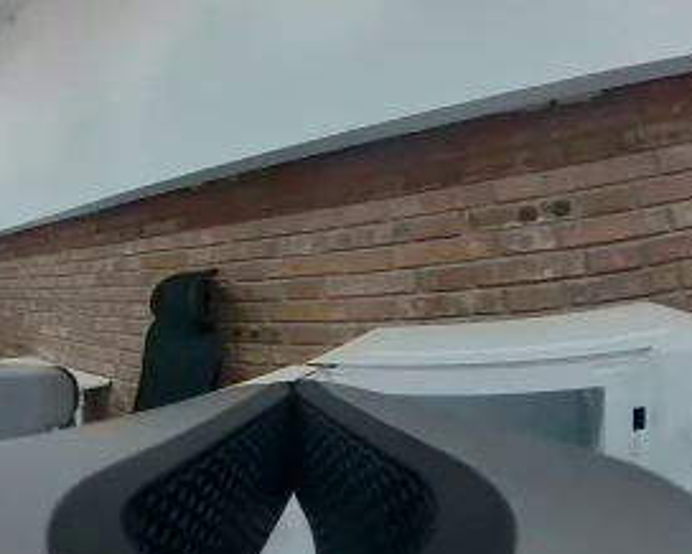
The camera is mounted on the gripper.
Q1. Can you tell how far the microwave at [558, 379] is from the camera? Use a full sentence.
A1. The distance between the camera and the microwave at [558, 379] comes out to 349 mm.

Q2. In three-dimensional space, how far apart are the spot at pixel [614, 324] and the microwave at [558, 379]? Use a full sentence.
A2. The straight-line distance between the spot at pixel [614, 324] and the microwave at [558, 379] is 157 mm.

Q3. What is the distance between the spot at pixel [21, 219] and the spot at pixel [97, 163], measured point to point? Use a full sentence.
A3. The distance from the spot at pixel [21, 219] to the spot at pixel [97, 163] is 757 mm.

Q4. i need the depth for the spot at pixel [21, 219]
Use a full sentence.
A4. The spot at pixel [21, 219] appears at a camera distance of 1513 mm.

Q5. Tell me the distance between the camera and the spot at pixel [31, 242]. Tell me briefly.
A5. The depth of the spot at pixel [31, 242] is 1704 mm.

